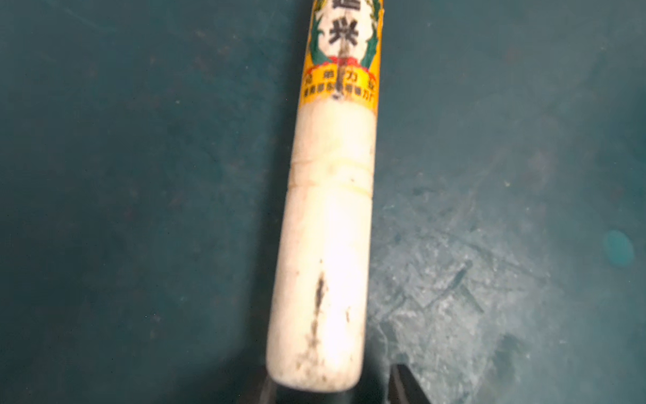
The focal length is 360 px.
> The surface at column 461, row 3 is it farther from camera than the surface at column 174, row 216? Answer yes or no.
Yes
> What is the distance between the camera and the surface at column 457, row 303, in centimetres? No need to be exact.
11 cm
> How much distance lies between the surface at column 461, row 3 and the surface at column 295, row 106, point to point, in centimetres? No need to be exact.
7 cm
> Work out how far the surface at column 380, row 277 is from the surface at column 174, row 216. (Unit: centimetres) No need to be exact.
6 cm
> How far does the surface at column 615, row 322 sit from the surface at column 457, row 303, in centimetres? No need to be exact.
5 cm
> Range to the surface at column 295, row 106, in centimetres? No need to be exact.
11 cm
> the depth at the surface at column 615, row 322, in centimetres? No need to be exact.
11 cm
> Quick one: depth of the surface at column 494, row 158, in centimetres? No need to be exact.
12 cm
